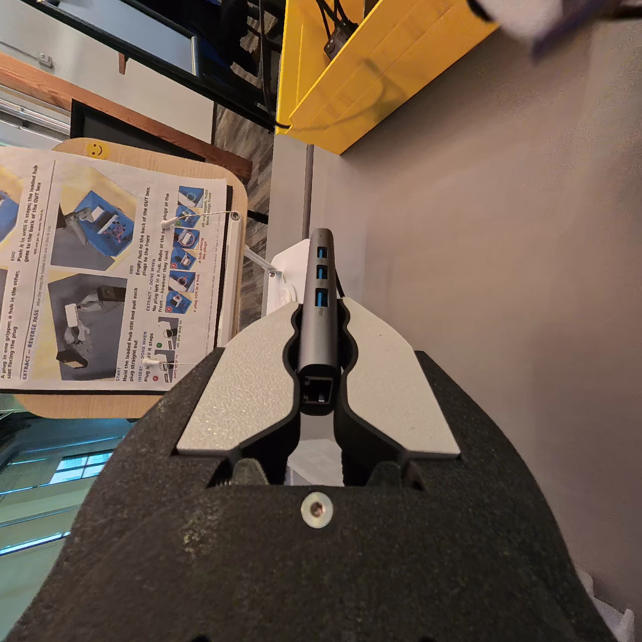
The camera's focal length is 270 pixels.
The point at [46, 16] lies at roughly 337.4 cm from the camera.
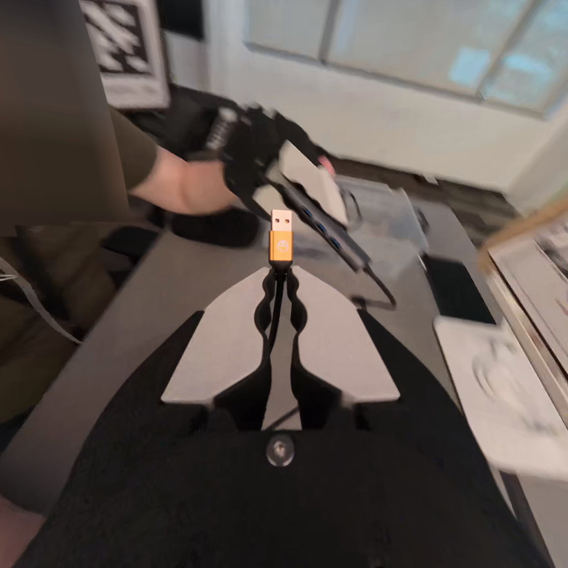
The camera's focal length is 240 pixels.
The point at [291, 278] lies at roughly 11.8 cm from the camera.
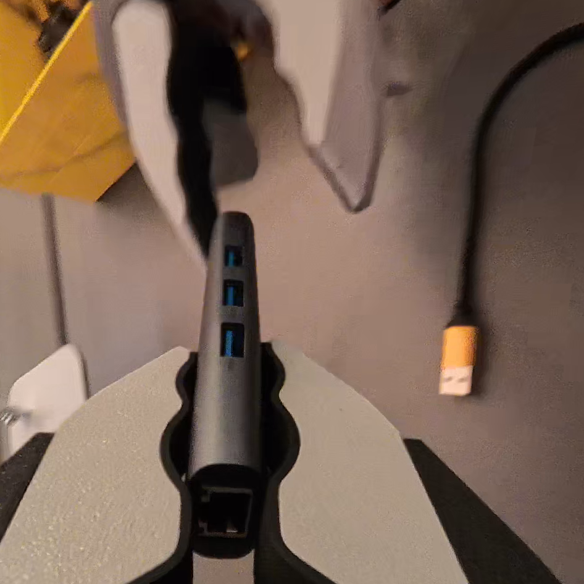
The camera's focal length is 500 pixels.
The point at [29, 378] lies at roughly 48.4 cm from the camera.
